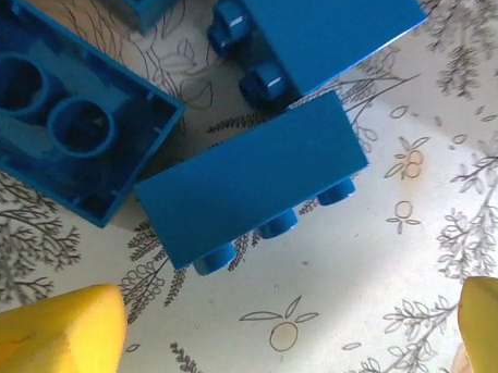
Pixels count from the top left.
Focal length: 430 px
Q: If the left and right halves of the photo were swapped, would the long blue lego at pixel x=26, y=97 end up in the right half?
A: Yes.
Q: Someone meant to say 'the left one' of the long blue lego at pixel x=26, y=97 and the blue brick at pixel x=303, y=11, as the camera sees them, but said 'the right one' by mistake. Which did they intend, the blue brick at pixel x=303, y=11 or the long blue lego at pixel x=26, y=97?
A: The long blue lego.
